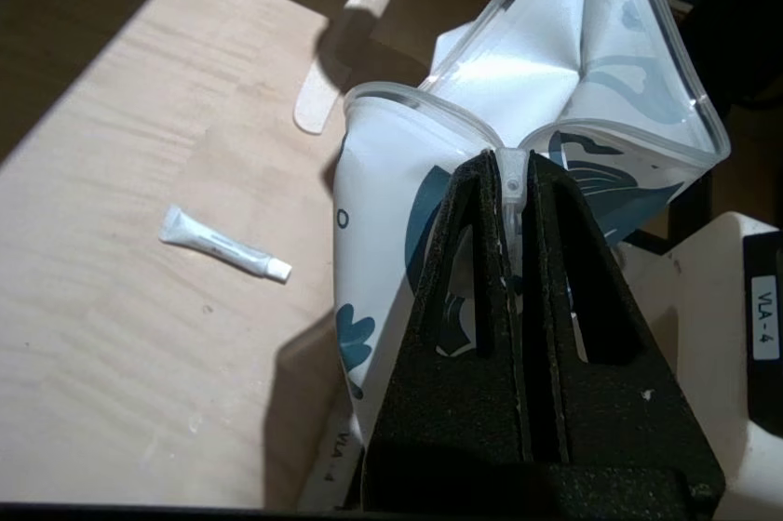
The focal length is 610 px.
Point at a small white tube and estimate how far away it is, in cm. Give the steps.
Position in the image: (224, 244)
Opposite edges: (163, 220), (285, 281)
Apparent size = sqrt((285 - 163)^2 + (281 - 220)^2) = 136 px
Real size: about 7.2 cm
Distance from the camera = focal length * real size / apparent size = 610 * 7.2 / 136 = 32.3 cm
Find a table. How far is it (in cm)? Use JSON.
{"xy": [47, 336], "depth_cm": 28.4}
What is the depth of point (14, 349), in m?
0.28
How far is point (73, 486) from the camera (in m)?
0.26
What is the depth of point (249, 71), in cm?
39.7
